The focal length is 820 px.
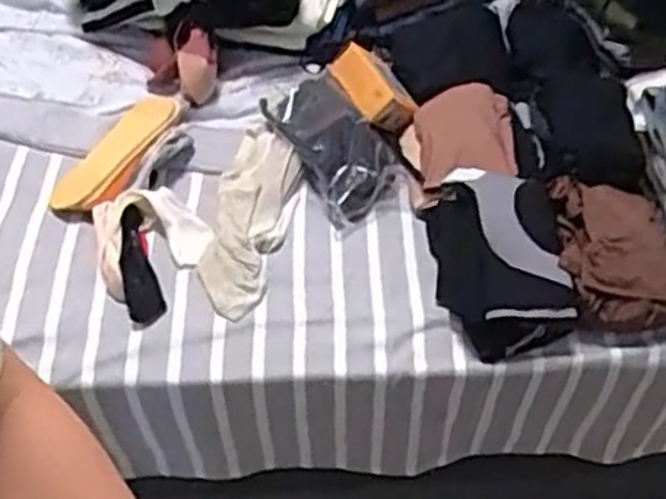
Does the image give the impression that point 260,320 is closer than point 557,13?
Yes

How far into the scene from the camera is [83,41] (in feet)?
3.874

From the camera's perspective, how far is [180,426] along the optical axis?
3.016 feet

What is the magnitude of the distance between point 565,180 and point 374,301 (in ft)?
0.862

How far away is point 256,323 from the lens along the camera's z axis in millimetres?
914

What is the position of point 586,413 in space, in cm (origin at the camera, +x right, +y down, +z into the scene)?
(30.1, 19.5, 95.8)

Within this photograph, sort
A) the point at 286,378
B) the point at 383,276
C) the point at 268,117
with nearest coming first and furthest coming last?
the point at 286,378 → the point at 383,276 → the point at 268,117

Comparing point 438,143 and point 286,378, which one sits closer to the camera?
point 286,378

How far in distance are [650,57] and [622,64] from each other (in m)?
0.049

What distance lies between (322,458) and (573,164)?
481 millimetres

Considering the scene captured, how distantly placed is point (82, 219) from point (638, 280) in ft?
2.103

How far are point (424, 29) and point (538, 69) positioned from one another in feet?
0.574

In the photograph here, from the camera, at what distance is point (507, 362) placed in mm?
893

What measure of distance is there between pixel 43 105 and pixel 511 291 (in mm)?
671

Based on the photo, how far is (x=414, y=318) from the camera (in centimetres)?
92.6

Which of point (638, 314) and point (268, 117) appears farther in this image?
point (268, 117)

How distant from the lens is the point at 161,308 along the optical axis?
36.22 inches

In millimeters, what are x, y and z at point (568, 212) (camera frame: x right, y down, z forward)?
(269, -42, 926)

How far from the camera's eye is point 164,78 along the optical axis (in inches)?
44.83

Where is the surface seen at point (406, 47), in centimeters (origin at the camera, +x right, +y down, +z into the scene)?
(10.9, -29.7, 121.0)

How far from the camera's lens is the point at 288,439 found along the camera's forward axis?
97.6 centimetres

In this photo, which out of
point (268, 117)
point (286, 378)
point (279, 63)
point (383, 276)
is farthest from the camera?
point (279, 63)

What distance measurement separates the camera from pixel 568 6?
1201 mm
